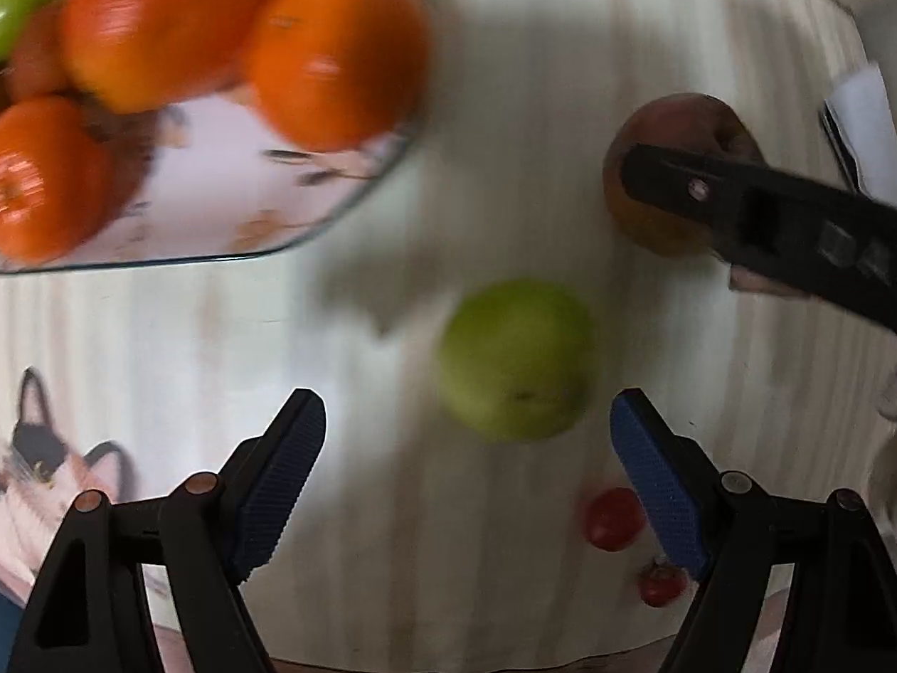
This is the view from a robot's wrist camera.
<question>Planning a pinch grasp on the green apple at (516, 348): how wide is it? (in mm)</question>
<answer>49 millimeters</answer>
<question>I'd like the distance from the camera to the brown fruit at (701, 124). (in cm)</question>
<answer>12.5 centimeters</answer>
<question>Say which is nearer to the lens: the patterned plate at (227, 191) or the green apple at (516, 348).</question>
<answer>the green apple</answer>
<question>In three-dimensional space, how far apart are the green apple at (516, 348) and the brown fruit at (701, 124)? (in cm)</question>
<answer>9.7 centimeters</answer>
